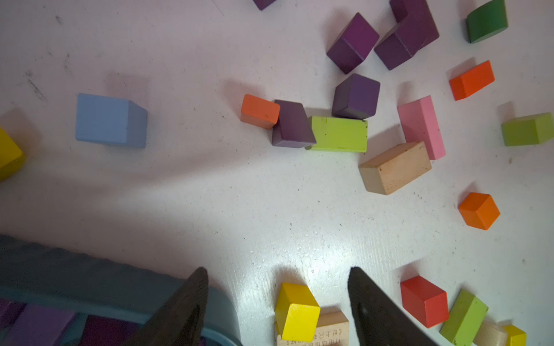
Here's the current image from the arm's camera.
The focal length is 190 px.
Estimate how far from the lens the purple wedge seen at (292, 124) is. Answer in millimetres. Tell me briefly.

161 mm, roughly.

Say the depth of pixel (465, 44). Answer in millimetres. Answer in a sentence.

It's about 239 mm away.

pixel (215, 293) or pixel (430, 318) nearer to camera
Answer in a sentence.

Pixel (215, 293) is closer.

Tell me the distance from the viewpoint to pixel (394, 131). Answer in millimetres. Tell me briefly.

Maybe 218 mm.

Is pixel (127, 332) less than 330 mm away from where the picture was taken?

yes

